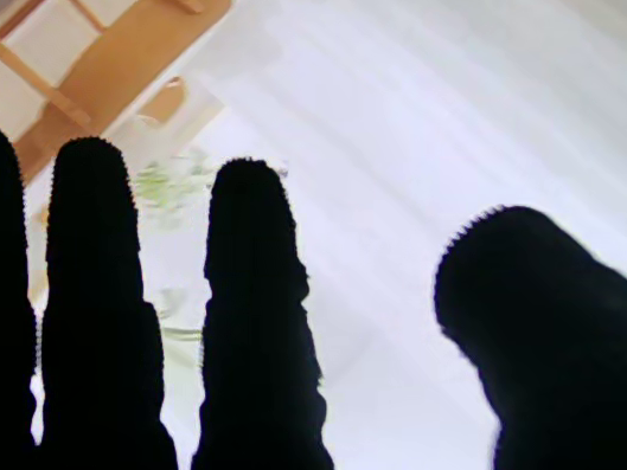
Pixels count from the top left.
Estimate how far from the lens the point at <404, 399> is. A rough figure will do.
46 cm.
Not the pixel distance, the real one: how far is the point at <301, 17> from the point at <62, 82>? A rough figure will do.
18 cm.
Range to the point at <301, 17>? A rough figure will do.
47 cm.
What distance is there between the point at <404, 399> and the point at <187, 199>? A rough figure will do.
19 cm.
